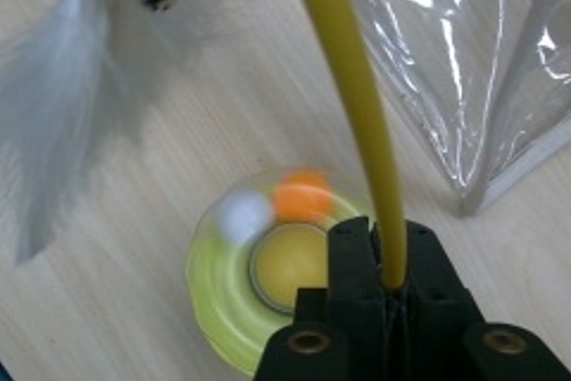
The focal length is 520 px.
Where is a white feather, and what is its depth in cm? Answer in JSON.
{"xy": [74, 86], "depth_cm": 25.7}
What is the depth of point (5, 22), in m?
0.25
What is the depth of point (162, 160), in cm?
26.1
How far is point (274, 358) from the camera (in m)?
0.07
